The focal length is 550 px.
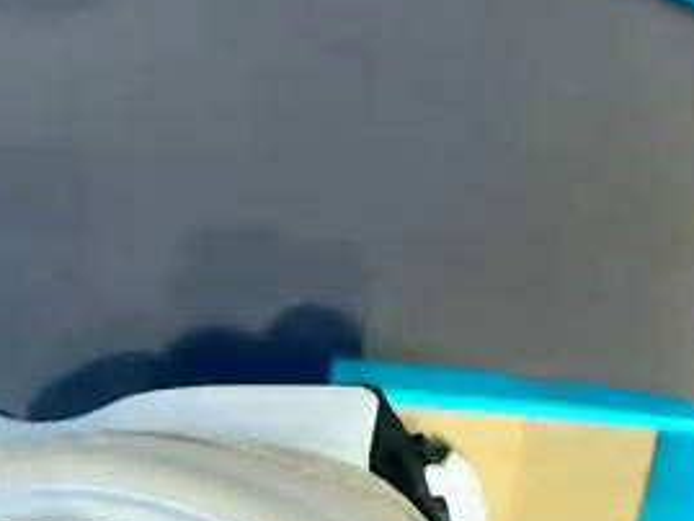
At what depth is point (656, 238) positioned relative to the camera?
42.4cm

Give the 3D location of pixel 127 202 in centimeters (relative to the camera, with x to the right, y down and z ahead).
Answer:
(-17.4, -5.4, 40.8)

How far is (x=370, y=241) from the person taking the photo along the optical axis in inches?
16.30

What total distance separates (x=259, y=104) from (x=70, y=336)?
0.754 feet

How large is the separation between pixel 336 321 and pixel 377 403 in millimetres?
280

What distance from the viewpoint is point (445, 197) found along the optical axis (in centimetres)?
41.8

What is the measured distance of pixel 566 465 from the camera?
0.406m

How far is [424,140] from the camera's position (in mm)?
419

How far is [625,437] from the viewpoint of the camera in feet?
1.341

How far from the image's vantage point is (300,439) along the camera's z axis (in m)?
0.118

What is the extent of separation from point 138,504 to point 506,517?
0.405m

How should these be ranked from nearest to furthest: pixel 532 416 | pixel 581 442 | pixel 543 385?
pixel 532 416, pixel 543 385, pixel 581 442

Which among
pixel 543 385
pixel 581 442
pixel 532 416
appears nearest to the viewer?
pixel 532 416

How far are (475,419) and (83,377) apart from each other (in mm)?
322

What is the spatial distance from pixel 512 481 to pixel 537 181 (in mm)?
250

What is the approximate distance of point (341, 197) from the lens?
41.5cm

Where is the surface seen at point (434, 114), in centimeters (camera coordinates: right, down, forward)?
(6.4, -11.8, 42.1)

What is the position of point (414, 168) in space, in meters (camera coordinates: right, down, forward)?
(0.049, -0.072, 0.418)

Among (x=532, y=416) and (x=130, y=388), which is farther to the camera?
(x=130, y=388)

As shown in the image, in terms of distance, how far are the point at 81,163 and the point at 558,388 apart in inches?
16.53

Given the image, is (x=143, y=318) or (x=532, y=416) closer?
(x=532, y=416)

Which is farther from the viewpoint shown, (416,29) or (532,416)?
(416,29)

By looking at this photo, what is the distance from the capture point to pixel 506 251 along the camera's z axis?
1.371 ft
